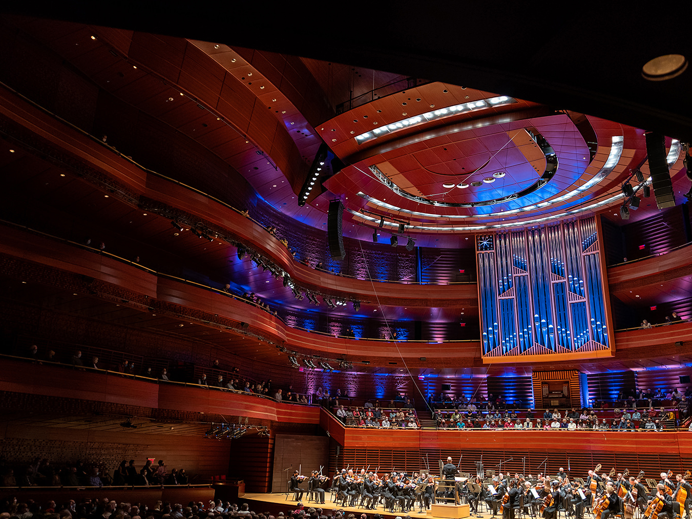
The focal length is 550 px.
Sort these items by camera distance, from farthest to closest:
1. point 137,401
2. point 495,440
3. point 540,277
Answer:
point 540,277
point 495,440
point 137,401

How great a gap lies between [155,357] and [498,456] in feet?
45.7

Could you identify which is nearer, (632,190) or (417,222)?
(632,190)

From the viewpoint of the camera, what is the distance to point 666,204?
12850 mm

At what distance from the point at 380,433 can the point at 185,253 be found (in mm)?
10963

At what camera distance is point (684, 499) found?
41.4ft

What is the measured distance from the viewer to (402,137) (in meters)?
18.7

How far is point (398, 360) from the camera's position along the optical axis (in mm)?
27130

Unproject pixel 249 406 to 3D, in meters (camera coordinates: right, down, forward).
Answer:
(-3.31, 5.05, 19.13)

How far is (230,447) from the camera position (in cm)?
2311

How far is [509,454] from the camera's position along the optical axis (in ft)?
72.5

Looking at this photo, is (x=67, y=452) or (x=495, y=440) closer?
(x=67, y=452)

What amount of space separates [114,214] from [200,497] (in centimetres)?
979

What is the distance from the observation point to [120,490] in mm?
15970

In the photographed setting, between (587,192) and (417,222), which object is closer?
(587,192)

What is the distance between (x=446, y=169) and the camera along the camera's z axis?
20711 millimetres

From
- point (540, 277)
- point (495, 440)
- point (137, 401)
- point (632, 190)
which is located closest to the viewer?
point (137, 401)

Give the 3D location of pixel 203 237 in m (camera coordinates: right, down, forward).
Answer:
(-4.79, -0.72, 18.79)

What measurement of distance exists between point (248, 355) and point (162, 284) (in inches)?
302

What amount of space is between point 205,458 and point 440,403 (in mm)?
11783

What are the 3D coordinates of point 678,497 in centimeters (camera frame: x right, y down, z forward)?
(771, 550, 1251)

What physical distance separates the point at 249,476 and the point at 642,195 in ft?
64.5

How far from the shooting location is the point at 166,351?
66.4ft
